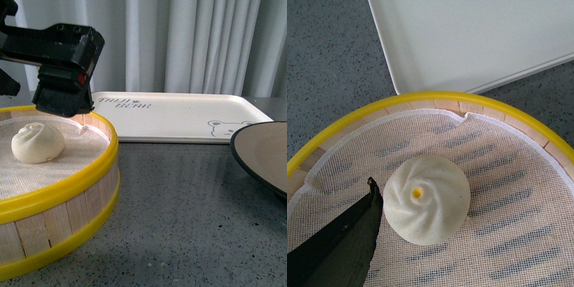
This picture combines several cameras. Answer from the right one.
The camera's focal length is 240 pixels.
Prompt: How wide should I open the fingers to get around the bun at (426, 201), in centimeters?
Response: 5.6 cm

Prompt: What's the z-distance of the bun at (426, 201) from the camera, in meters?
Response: 0.140 m

